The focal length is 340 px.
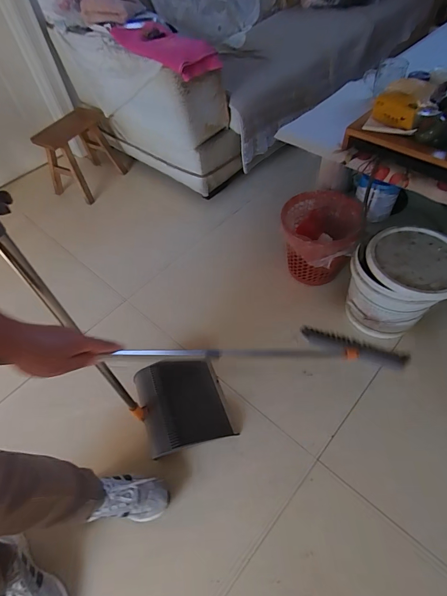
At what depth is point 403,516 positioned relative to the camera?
2.591 ft

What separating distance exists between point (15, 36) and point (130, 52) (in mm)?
913

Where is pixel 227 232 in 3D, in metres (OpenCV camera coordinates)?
(0.018, -0.282, 1.459)

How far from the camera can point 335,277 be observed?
1.13 meters

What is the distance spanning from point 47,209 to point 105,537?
1.47 meters

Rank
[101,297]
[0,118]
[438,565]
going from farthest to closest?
[0,118] → [101,297] → [438,565]

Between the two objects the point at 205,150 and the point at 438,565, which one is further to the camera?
the point at 205,150

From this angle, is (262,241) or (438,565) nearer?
(438,565)

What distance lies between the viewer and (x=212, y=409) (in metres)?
0.96

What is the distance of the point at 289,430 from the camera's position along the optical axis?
91.0cm

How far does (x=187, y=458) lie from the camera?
2.906 ft

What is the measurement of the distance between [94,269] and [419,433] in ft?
4.19

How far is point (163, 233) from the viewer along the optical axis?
151.9 cm

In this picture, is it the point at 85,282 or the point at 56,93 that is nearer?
the point at 85,282

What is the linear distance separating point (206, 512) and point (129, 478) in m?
0.20

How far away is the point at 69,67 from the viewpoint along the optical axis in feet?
4.83

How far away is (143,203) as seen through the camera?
163.3 centimetres

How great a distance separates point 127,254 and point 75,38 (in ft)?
2.70

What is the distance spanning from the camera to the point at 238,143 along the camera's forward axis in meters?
1.37

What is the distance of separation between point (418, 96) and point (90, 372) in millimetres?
1104

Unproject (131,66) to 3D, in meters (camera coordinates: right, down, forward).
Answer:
(-0.319, -0.802, 1.168)

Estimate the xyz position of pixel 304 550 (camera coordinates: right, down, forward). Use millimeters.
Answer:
(180, 557, 743)

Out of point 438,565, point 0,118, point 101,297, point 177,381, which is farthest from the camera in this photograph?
point 0,118
